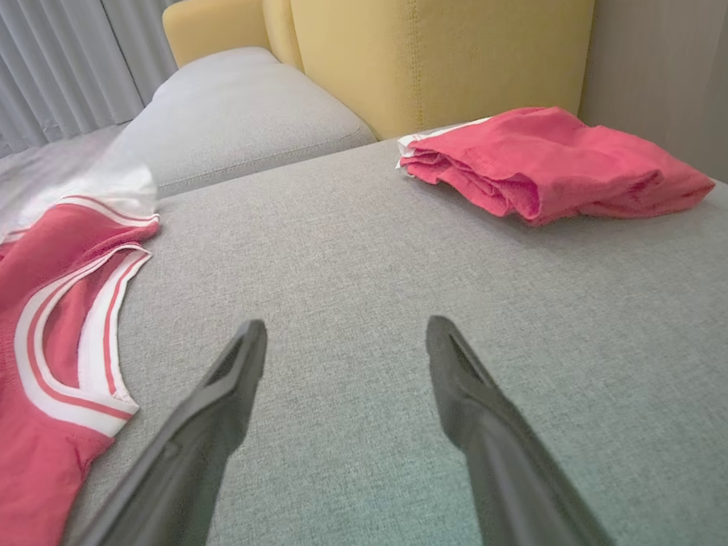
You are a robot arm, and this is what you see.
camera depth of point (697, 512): 0.14 m
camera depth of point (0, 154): 3.25 m
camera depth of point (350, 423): 0.18 m
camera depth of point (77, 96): 3.24 m
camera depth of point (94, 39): 3.10 m
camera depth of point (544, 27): 0.60 m
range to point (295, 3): 1.38 m
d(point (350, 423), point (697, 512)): 0.13 m
